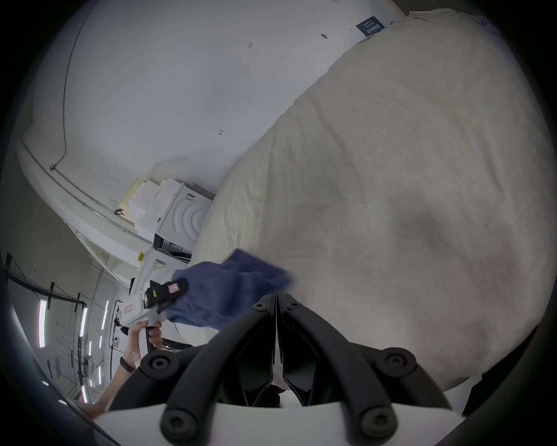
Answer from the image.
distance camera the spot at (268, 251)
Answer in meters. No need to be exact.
0.31 meters
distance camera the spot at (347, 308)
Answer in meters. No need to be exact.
0.15 meters
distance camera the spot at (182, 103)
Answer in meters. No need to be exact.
0.87 meters
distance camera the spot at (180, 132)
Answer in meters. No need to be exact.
1.06 meters
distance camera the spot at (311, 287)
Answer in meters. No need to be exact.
0.20 meters
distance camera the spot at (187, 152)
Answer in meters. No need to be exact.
1.21 meters
